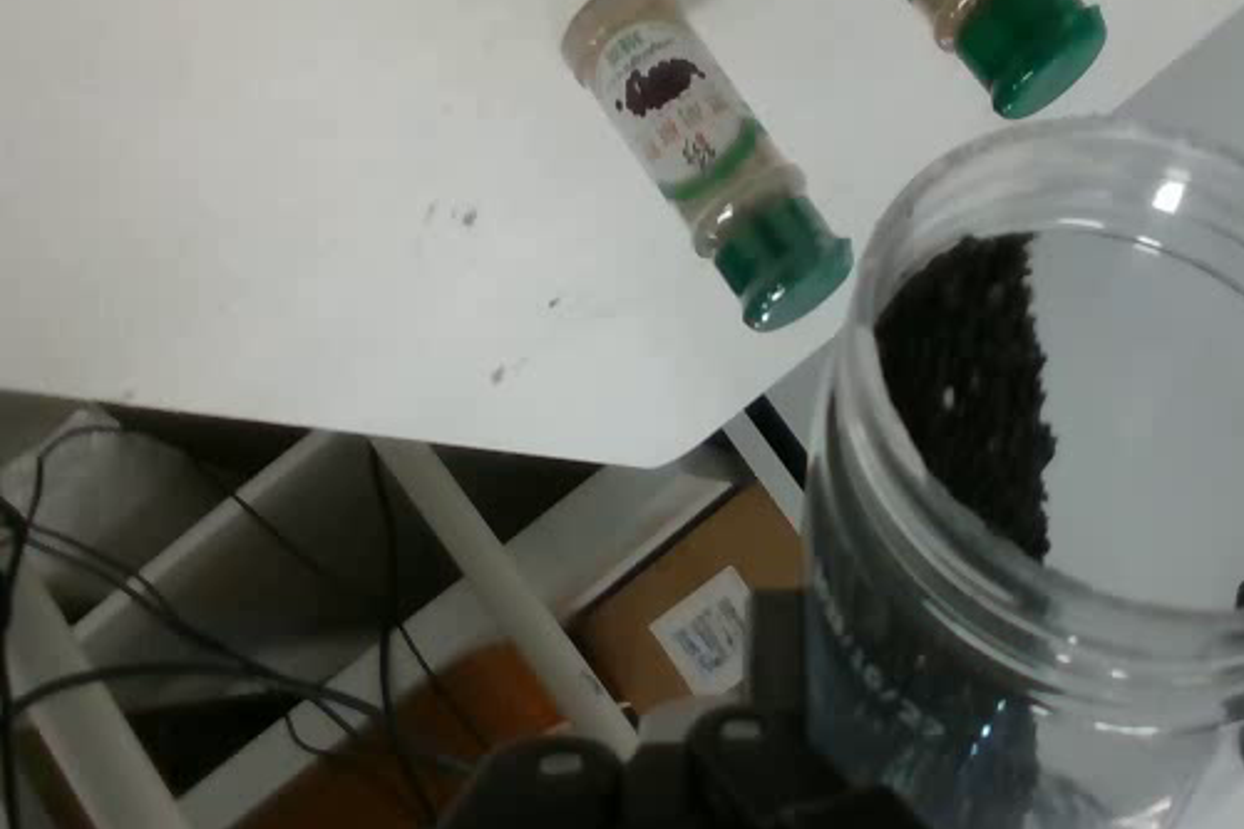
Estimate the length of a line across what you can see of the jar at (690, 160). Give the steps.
True span ≈ 3.4 cm
Edges: (656, 184), (754, 117)
Span in pixels = √((754 - 656)² + (184 - 117)²) = 119 px
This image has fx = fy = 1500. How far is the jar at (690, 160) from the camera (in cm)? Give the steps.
Depth = focal length · true span / span in pixels = 1500 · 3.4 / 119 = 42.9 cm
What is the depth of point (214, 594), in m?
1.392
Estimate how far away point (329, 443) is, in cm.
130.5
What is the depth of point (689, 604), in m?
1.396
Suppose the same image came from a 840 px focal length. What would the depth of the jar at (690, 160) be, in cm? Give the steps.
Depth = focal length · true span / span in pixels = 840 · 3.4 / 119 = 24.0 cm
